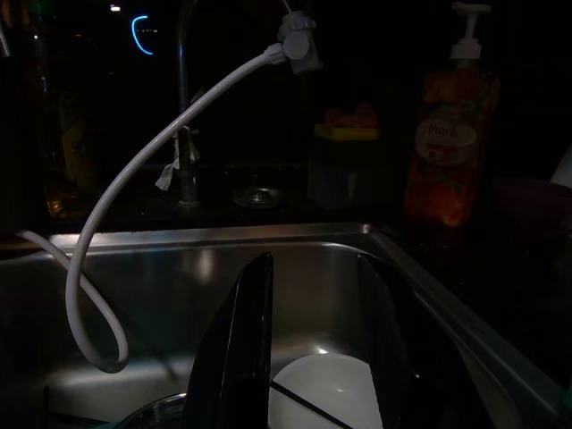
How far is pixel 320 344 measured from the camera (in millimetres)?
514

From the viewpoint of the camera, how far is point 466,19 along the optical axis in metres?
0.434

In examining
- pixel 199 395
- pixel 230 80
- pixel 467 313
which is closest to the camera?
pixel 199 395

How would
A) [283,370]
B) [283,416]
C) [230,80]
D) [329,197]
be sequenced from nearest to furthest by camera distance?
[230,80] < [283,416] < [283,370] < [329,197]

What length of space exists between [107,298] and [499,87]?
559 millimetres

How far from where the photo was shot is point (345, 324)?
50.5 cm

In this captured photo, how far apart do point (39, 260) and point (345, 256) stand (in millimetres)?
387

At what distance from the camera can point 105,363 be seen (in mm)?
347

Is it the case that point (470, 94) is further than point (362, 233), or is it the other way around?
point (362, 233)

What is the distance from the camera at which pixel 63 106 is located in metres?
0.425

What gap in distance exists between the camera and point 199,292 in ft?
1.571

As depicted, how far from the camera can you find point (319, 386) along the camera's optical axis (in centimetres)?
45.2

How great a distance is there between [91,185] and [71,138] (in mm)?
69

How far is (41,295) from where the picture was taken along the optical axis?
1.430ft

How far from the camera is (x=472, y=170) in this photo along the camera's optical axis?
1.495 ft

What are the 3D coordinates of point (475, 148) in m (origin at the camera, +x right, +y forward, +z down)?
(0.238, 0.447, -0.079)

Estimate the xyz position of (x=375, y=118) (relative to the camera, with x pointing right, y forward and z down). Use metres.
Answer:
(0.130, 0.517, -0.135)

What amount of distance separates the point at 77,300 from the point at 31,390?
21.3 centimetres

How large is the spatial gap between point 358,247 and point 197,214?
22.9cm

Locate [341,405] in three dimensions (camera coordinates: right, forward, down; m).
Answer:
(0.067, 0.429, 0.232)

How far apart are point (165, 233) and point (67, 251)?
118 mm

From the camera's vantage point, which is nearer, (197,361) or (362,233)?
(197,361)

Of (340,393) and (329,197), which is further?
(329,197)
